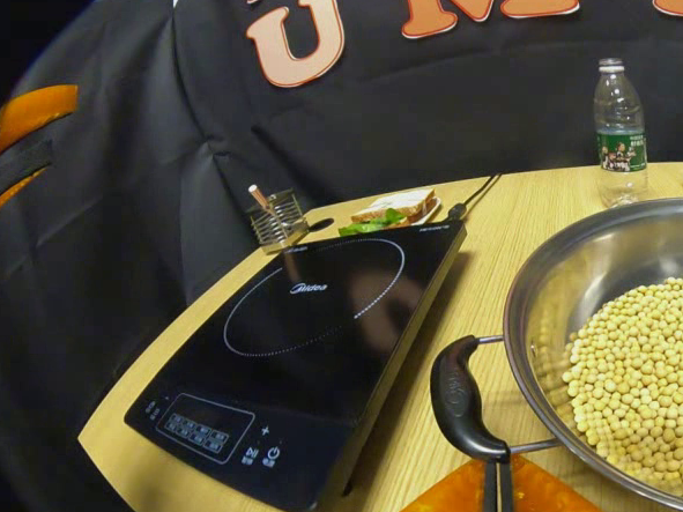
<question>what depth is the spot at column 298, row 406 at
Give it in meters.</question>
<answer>~0.217 meters</answer>
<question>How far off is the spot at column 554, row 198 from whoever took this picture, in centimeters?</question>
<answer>~48.3 centimeters</answer>
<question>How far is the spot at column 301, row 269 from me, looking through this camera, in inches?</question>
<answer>~16.3 inches</answer>
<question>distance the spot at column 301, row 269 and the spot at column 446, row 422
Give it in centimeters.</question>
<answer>~29.9 centimeters</answer>
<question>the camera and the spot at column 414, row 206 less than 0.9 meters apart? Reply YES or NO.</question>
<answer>YES</answer>
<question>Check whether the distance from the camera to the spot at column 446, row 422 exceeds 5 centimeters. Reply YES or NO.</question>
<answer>YES</answer>
